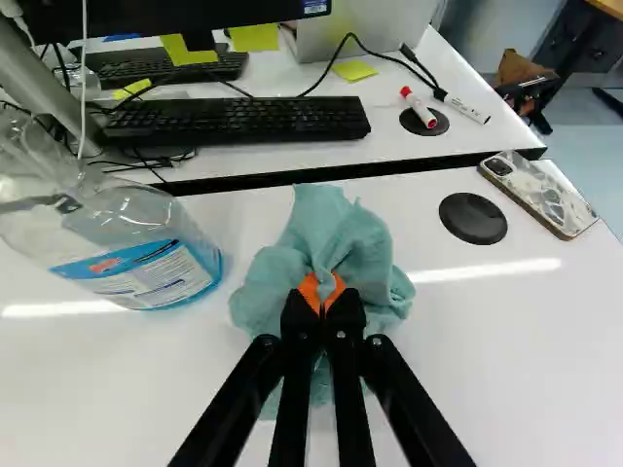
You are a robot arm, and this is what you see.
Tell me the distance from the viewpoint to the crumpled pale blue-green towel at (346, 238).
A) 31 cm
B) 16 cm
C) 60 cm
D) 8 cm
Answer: B
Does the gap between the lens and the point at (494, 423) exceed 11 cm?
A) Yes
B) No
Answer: A
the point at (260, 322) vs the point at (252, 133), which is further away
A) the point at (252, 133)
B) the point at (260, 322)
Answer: A
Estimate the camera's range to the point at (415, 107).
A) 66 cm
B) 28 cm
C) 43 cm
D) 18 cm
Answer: C
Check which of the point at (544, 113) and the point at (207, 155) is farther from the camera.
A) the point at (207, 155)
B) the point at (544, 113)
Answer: B
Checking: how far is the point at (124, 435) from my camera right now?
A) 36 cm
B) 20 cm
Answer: B
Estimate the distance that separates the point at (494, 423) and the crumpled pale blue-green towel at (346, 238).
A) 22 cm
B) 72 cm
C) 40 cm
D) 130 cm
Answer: A
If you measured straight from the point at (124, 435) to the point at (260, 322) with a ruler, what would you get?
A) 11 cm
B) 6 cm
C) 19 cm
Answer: C
